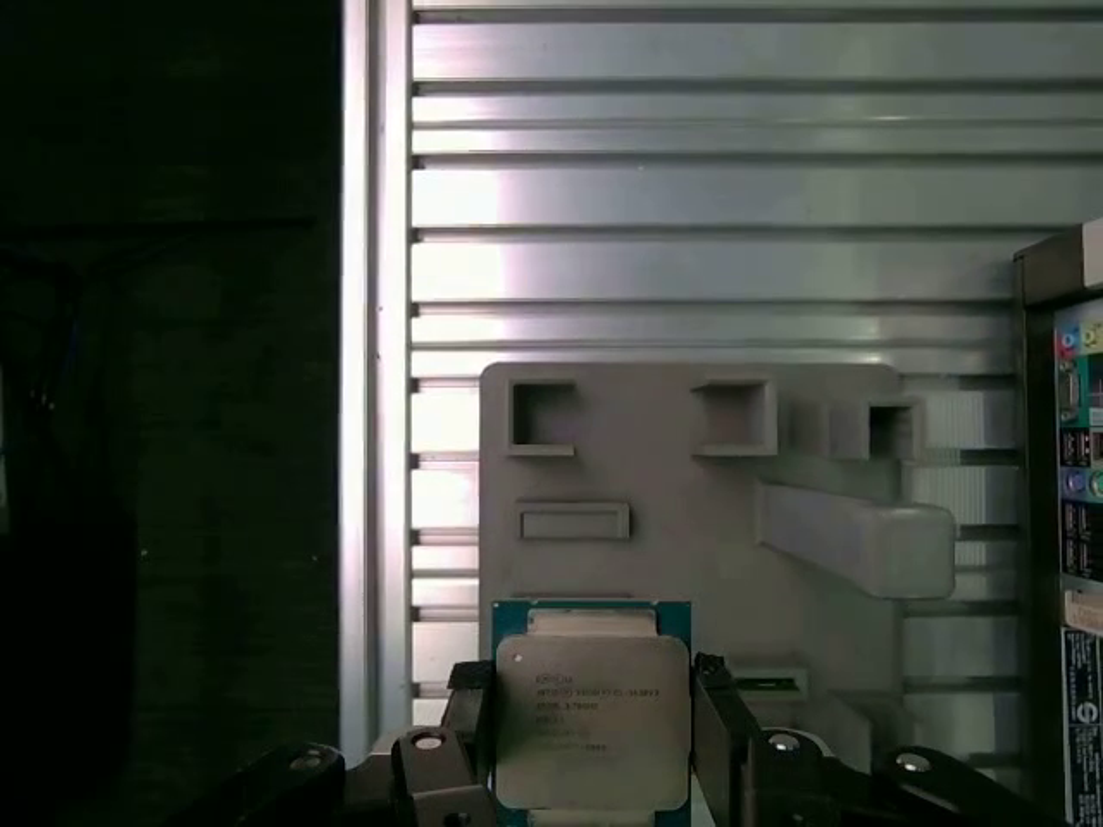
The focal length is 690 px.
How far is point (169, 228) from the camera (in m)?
1.193
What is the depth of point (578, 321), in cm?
36.1
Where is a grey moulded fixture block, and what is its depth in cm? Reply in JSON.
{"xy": [893, 550], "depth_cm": 21.2}
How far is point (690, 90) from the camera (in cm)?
36.4
